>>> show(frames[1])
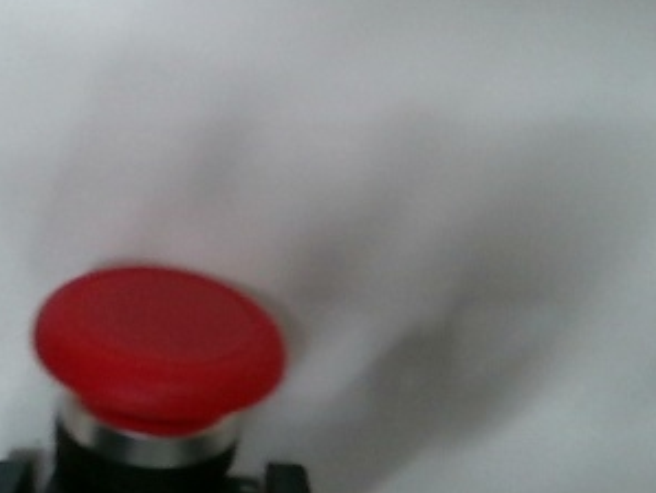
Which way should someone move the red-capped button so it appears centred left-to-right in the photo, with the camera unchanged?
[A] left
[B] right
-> B
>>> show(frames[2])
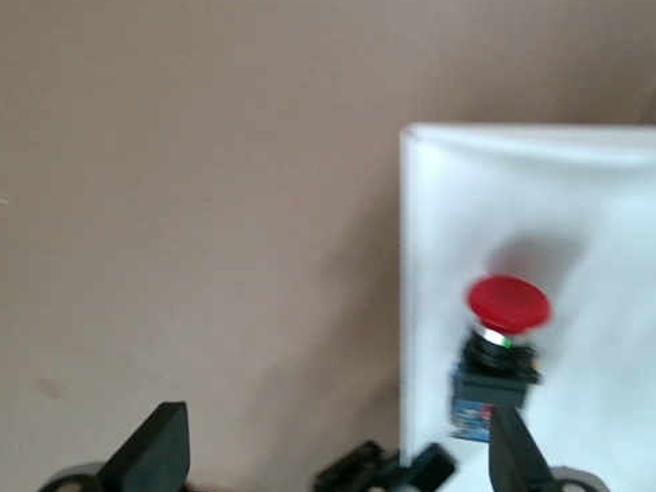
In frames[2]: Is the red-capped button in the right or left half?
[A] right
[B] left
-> A
